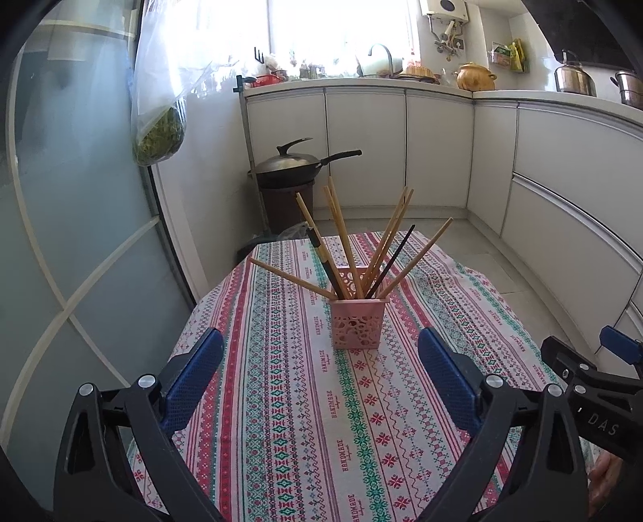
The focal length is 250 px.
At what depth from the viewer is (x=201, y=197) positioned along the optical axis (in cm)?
71.3

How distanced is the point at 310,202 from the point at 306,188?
0.270ft

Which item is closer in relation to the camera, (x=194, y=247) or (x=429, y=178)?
(x=194, y=247)

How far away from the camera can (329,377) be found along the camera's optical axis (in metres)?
0.308

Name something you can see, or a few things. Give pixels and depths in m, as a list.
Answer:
- lidded wok [293,165]: 0.927 m
- pink perforated holder [357,323]: 0.316 m
- patterned tablecloth [306,422]: 0.252 m

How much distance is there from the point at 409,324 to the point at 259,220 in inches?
41.49

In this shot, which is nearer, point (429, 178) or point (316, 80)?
point (316, 80)

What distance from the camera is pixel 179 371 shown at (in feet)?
0.242

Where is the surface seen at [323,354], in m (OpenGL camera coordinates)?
(0.003, -0.134, -0.343)

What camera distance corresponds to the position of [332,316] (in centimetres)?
30.9

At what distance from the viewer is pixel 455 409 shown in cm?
6.9

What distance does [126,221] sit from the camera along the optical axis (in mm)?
301

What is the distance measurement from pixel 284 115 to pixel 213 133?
45.3cm

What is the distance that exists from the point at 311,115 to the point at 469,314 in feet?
3.632

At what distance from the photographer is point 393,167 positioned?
1185mm

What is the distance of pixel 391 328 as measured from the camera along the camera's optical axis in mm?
374

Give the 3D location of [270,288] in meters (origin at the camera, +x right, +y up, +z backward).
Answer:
(-0.101, -0.052, -0.482)
